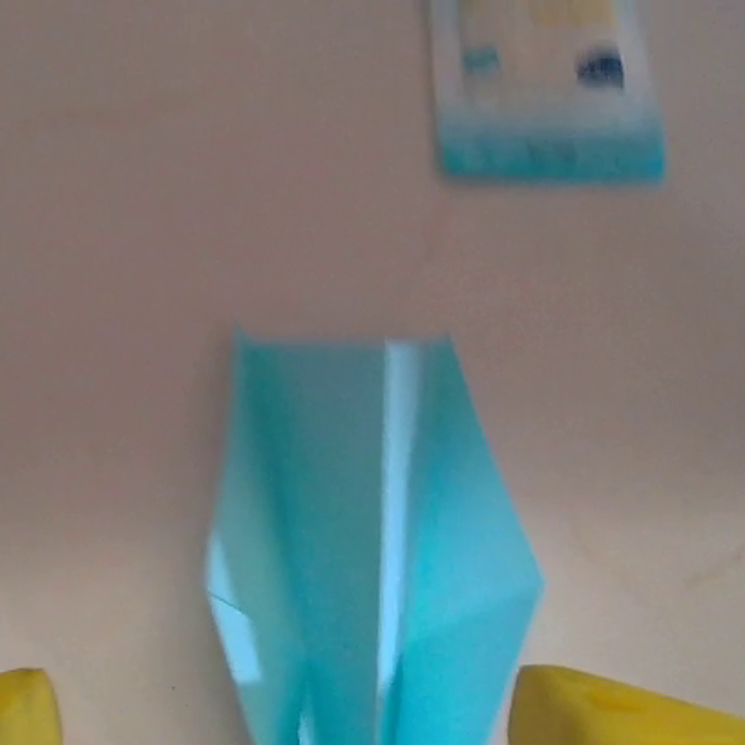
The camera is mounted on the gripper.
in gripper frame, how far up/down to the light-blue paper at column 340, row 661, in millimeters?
down 79
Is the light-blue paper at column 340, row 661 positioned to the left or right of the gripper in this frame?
right
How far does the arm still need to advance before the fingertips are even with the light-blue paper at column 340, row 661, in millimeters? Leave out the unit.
93
